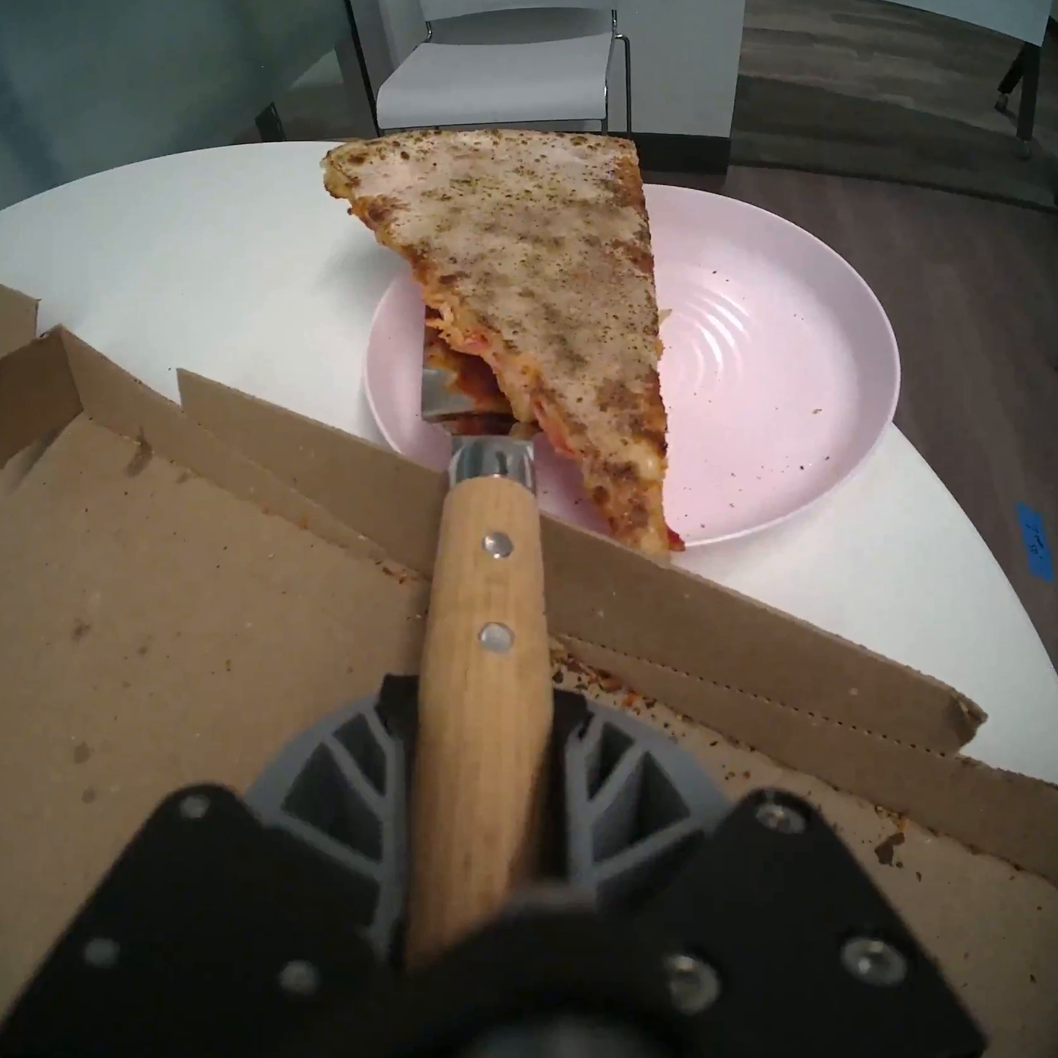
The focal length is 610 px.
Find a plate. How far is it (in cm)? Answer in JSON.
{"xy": [776, 362], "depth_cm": 21.7}
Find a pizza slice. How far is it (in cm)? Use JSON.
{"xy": [526, 256], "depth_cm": 21.1}
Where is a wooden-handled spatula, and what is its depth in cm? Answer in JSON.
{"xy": [480, 587], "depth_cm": 13.0}
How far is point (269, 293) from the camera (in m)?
0.290
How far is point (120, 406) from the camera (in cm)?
23.2
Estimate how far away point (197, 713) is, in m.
0.165
